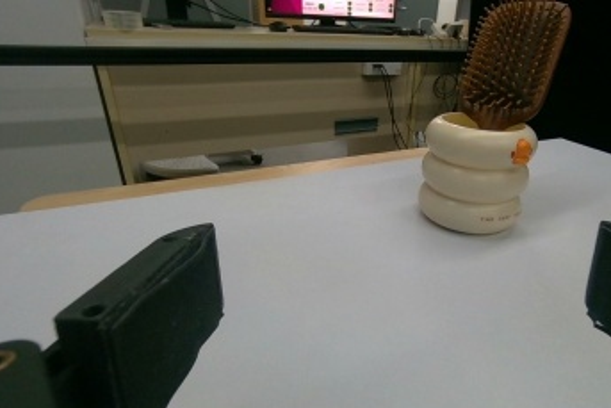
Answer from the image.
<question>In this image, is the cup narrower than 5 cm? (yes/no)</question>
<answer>No</answer>
